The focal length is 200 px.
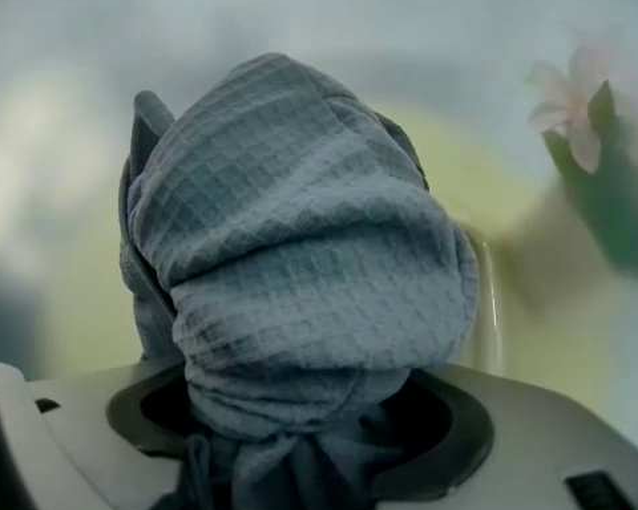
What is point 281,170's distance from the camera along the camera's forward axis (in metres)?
0.058

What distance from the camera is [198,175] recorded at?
5.2 cm

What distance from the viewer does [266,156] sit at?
0.056 metres

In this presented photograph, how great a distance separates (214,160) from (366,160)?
4.8 centimetres

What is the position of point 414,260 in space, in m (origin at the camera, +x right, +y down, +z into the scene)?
(0.029, 0.002, 0.059)

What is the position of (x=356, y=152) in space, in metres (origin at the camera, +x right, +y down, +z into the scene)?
(0.013, -0.033, 0.061)

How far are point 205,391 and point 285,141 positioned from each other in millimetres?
83

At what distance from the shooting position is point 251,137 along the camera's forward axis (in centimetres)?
5.4

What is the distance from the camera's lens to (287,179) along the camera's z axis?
5.8 centimetres

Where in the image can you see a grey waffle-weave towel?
(291, 258)

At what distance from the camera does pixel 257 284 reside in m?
0.050

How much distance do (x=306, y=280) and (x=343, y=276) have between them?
10 millimetres

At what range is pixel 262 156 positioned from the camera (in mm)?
56

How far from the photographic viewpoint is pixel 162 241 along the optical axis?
0.056m
